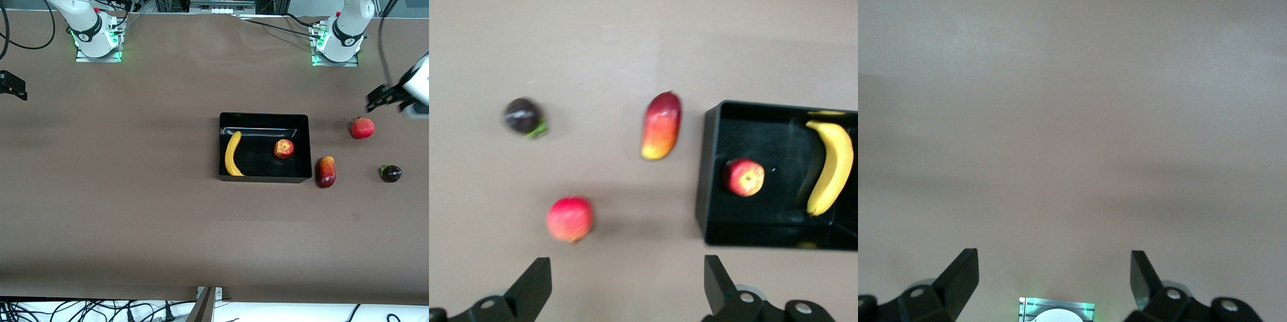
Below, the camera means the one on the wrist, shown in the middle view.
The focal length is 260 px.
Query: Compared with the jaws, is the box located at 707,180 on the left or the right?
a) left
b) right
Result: b
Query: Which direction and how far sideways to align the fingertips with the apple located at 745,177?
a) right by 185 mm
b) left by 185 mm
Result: a
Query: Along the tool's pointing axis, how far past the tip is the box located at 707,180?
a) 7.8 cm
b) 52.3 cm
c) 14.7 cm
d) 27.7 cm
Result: d
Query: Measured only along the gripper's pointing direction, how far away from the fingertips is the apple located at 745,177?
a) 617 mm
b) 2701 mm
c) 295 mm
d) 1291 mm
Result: c
